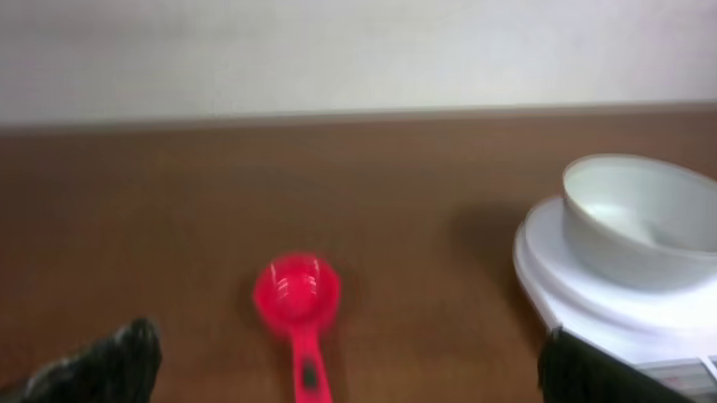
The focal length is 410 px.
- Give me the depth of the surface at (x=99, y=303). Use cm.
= 30.8
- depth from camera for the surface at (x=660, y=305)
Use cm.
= 26.3
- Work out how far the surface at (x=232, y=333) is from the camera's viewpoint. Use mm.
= 288
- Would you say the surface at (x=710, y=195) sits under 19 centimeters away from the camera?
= No.
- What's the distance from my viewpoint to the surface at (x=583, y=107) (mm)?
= 644
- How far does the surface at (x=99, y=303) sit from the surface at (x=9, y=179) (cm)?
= 26.0
